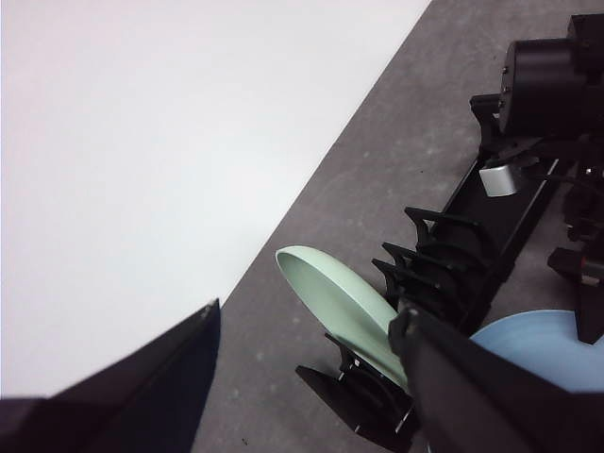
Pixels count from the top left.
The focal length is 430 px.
front-most of the surface at x=93, y=185, the surface at x=478, y=319: the surface at x=478, y=319
point-to-point distance the surface at x=478, y=319–the surface at x=93, y=185: 60.2 cm
the surface at x=50, y=236 depth (from camera): 67.8 cm
the surface at x=558, y=238 depth: 43.7 cm
the surface at x=530, y=236 compared to the surface at x=546, y=327, nearer: the surface at x=546, y=327
the surface at x=70, y=169 camera distance: 67.8 cm
